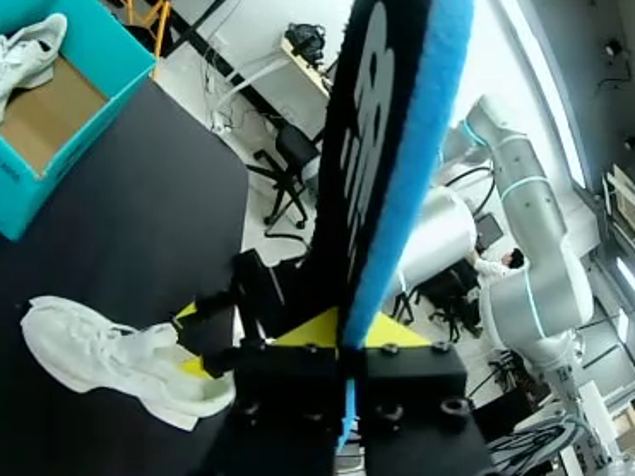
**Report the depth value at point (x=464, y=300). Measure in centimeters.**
382.9 centimeters

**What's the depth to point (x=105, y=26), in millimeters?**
517 millimeters

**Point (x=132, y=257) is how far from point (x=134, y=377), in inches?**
9.8 inches

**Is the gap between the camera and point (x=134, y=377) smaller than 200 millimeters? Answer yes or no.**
no

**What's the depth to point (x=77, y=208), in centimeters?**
48.7 centimeters

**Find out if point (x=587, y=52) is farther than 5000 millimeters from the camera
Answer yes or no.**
no

